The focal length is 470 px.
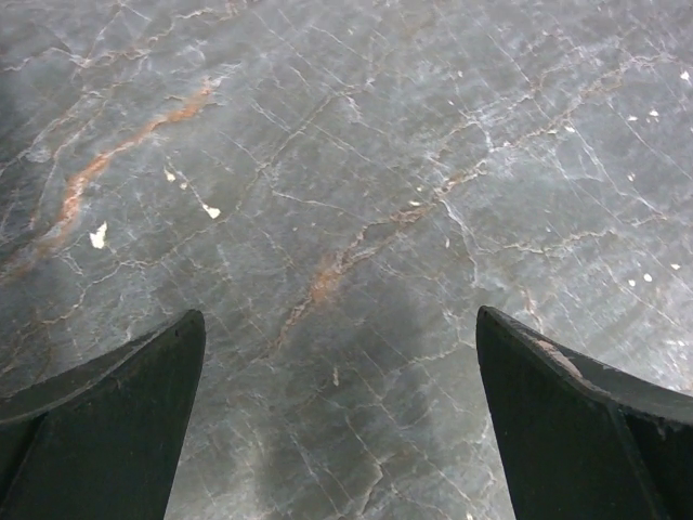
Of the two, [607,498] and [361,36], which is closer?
[607,498]

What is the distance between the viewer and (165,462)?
11.6 centimetres

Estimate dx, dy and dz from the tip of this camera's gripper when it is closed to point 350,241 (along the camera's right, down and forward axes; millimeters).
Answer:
(4, -27, 46)

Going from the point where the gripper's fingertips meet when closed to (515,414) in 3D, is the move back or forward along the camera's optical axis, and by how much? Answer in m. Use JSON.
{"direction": "back", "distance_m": 0.034}

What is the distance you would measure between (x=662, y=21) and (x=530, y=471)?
227 millimetres

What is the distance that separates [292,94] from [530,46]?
0.11 metres

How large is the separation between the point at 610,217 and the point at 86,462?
0.20 meters

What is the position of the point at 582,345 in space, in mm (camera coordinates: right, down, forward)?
(95, 34, 187)

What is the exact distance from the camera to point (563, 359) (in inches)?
3.99

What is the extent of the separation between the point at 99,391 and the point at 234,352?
98 mm

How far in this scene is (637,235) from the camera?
0.651ft

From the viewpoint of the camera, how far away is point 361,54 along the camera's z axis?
21.4 centimetres

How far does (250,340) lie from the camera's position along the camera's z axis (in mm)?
185

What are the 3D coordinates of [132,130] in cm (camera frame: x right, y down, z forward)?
(-9.3, -5.6, 20.3)

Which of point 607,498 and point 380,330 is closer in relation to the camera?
point 607,498

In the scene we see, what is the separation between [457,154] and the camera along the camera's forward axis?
0.671 feet

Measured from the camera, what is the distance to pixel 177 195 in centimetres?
19.7

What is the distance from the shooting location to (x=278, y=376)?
18.2 cm

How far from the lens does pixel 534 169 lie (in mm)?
204

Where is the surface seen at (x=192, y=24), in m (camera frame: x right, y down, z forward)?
(-0.072, -0.109, 0.216)

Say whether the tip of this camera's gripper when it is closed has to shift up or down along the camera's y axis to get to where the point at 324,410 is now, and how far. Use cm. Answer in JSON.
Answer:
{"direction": "down", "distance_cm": 3.9}

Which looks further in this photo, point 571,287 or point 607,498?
point 571,287

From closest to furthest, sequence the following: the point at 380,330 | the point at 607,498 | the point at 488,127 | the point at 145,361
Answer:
the point at 607,498, the point at 145,361, the point at 380,330, the point at 488,127

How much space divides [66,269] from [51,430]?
0.453 feet

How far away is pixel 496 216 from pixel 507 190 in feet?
0.04

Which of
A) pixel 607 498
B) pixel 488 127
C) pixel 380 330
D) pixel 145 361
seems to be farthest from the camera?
pixel 488 127

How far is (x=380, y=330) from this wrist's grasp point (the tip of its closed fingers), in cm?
4.2
